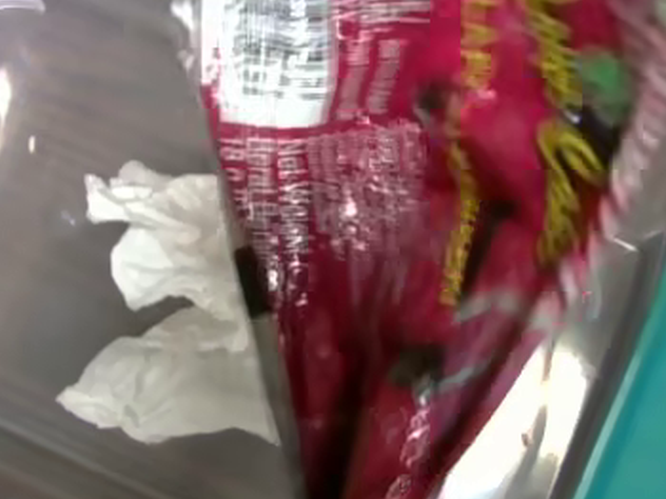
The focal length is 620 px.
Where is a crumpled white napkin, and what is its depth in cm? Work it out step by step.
Location: (177, 330)
Edges: (168, 176), (168, 439)
Size in the image = 439 - 176 = 263 px
Physical size ≈ 9.0 cm
Distance from the camera = focal length × physical size / size in the image = 620 × 9.0 / 263 = 21.2 cm
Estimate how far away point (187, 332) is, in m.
0.21
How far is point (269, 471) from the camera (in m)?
0.22
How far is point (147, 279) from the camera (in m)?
0.21
